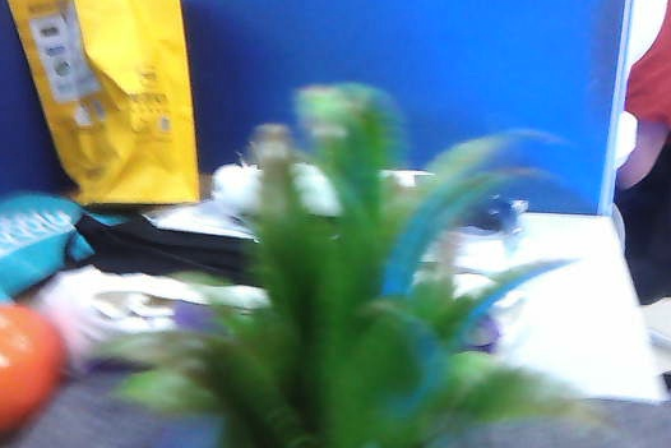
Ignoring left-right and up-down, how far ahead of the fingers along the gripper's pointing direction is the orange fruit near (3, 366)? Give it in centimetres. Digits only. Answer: 16.3
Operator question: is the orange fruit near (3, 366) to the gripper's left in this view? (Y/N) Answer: Y
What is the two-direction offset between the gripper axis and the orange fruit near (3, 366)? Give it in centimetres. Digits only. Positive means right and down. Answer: (-19.7, 16.2)
